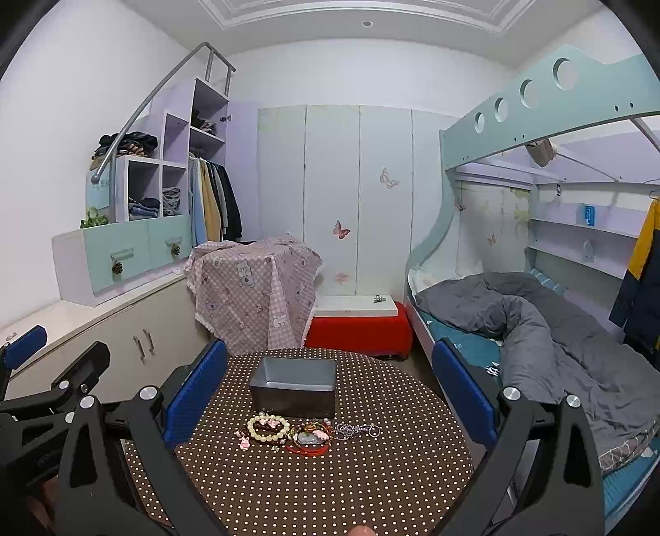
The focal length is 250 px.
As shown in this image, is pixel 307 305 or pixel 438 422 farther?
pixel 307 305

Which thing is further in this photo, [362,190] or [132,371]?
[362,190]

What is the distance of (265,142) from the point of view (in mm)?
1698

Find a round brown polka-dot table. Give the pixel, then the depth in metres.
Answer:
[314,487], 0.242 metres

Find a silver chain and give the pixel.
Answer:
(356, 431)

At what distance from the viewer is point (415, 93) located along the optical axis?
1543 mm

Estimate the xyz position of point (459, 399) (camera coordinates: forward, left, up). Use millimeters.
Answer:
(78, -50, -50)

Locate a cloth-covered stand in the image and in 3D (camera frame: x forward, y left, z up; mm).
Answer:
[254, 289], at (1178, 356, -98)

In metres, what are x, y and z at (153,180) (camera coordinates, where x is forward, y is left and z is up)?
(0.995, 0.878, 0.439)

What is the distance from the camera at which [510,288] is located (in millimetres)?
1309

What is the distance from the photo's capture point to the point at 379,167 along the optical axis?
1.700 meters

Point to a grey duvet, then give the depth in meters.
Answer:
(536, 322), 0.740 meters

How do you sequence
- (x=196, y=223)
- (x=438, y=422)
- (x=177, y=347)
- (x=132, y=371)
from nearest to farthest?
(x=438, y=422) < (x=132, y=371) < (x=177, y=347) < (x=196, y=223)

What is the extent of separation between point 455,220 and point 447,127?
0.735 metres

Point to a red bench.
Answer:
(359,326)

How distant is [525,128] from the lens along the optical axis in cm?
64.9

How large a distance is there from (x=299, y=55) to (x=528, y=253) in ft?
8.344

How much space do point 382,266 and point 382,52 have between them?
1.769 metres

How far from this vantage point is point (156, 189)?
3.297 ft

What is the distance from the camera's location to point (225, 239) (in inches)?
61.69

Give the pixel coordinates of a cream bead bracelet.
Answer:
(267, 428)

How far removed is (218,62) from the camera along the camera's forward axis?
4.716 ft

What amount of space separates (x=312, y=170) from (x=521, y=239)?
1.813 m
